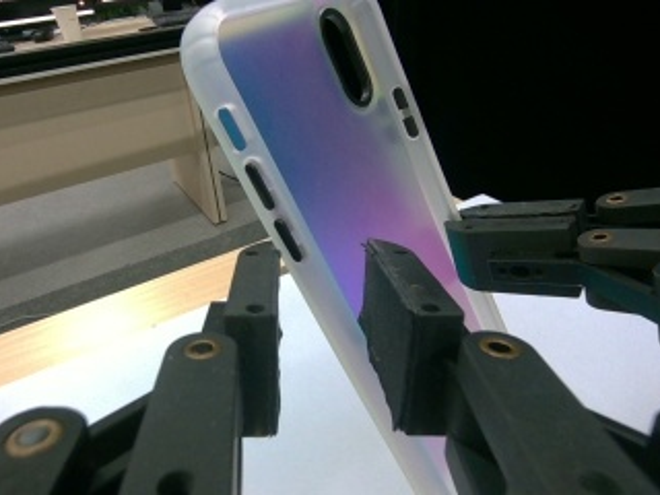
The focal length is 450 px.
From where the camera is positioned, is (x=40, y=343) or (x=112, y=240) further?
(x=112, y=240)

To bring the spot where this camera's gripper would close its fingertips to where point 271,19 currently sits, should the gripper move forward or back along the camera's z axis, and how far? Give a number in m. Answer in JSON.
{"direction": "forward", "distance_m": 0.038}

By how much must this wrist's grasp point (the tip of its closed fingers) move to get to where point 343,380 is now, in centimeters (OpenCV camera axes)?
(1.1, 8.9, 21.4)

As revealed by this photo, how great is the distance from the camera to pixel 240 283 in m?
0.089

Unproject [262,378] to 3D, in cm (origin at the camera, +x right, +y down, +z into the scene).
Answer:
(-1.2, 2.4, 8.0)

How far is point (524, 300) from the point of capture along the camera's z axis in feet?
1.301

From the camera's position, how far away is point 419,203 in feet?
0.670

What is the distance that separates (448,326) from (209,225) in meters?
1.848

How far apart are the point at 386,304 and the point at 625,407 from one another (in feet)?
0.969

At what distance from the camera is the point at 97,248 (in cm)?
172.0

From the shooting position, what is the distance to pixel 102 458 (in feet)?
0.194

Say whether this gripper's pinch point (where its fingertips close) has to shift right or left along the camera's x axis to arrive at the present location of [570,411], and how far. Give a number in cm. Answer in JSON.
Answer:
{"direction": "right", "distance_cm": 3.2}

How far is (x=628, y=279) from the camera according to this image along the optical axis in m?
0.116

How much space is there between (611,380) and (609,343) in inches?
1.47

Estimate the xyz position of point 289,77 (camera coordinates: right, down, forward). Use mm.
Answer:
(-14, -59, 155)

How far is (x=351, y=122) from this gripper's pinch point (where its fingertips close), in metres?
0.085

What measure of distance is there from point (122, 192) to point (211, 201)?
0.648 meters

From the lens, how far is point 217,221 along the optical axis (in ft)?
6.056

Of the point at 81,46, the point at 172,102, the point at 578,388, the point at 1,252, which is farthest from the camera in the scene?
the point at 1,252

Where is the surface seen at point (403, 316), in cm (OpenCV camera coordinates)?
(1.3, 1.2, 8.2)

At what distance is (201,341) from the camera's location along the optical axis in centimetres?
7.1

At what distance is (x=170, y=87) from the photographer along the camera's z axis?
1495mm

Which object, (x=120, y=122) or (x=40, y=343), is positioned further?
(x=120, y=122)

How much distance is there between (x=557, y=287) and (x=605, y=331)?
267 millimetres

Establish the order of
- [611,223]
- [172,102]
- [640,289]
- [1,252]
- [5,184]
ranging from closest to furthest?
[640,289] → [611,223] → [5,184] → [172,102] → [1,252]

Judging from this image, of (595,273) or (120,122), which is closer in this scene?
(595,273)

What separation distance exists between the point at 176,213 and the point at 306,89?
1.914 metres
